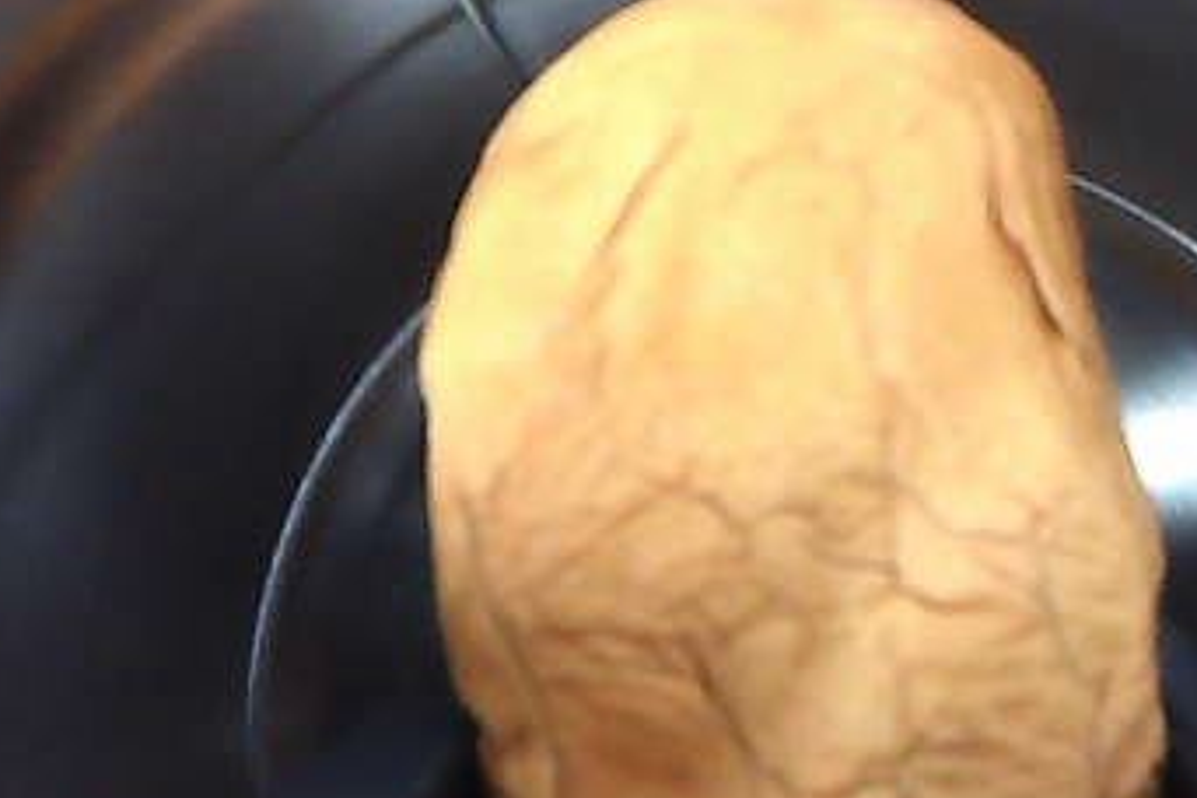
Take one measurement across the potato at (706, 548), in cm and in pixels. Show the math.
Physical size ≈ 4.0 cm
Endpoints: (435, 564), (1155, 523)
Size in pixels = sqrt((1155 - 435)^2 + (564 - 523)^2) = 721 px
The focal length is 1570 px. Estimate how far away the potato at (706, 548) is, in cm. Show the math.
Distance = focal length * physical size / size in pixels = 1570 * 4.0 / 721 = 8.7 cm
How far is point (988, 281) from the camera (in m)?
0.088
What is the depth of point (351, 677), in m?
0.159
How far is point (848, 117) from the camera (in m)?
0.091
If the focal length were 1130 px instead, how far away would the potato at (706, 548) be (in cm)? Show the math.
Distance = focal length * physical size / size in pixels = 1130 * 4.0 / 721 = 6.3 cm
